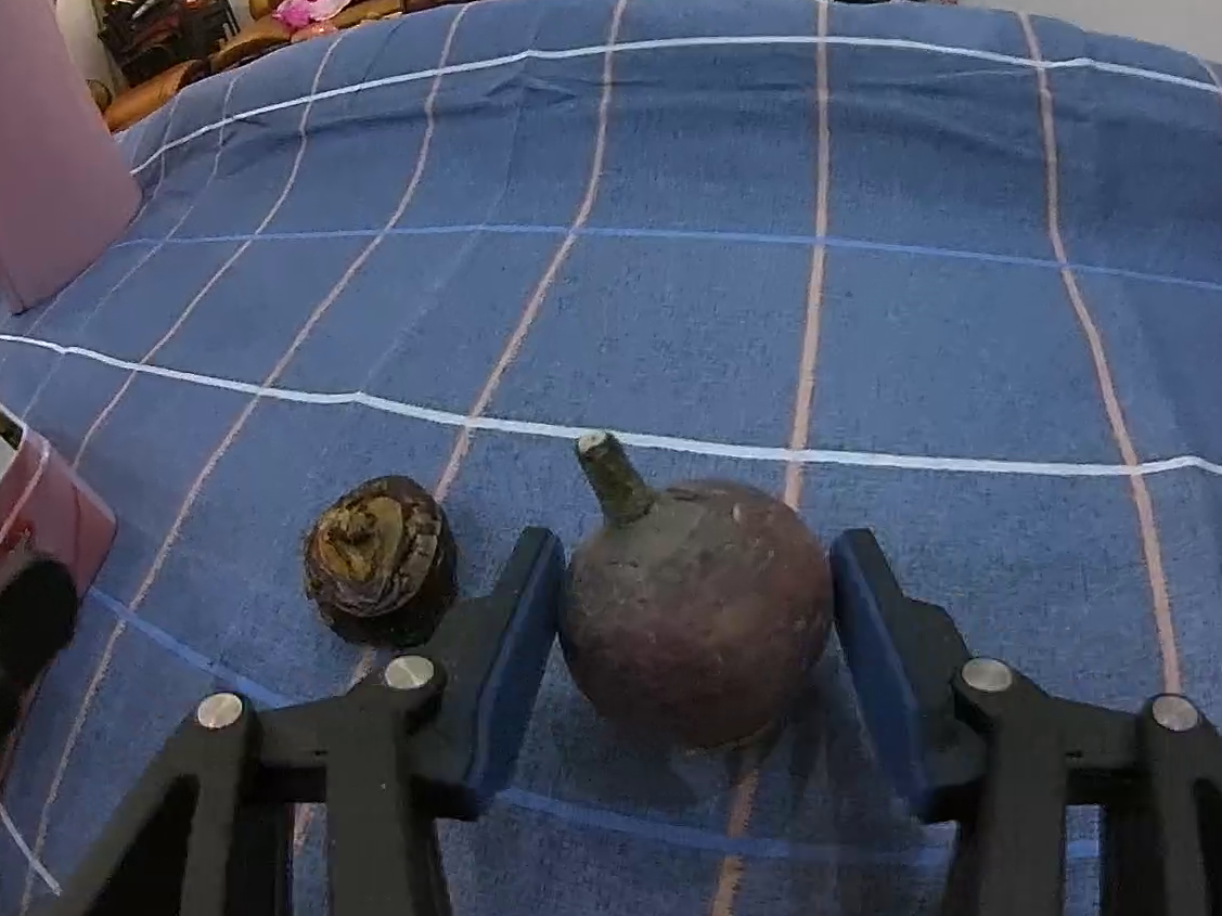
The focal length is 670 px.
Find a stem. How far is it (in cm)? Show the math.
Position in the image: (608, 469)
Opposite edges: (583, 435), (639, 518)
Size in pixels = √((639 − 583)² + (518 − 435)²) = 100 px
Physical size ≈ 1.6 cm
Distance = focal length × physical size / size in pixels = 670 × 1.6 / 100 = 10.7 cm
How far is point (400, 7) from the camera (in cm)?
242.3
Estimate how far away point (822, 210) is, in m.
0.233
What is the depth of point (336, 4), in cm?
252.5
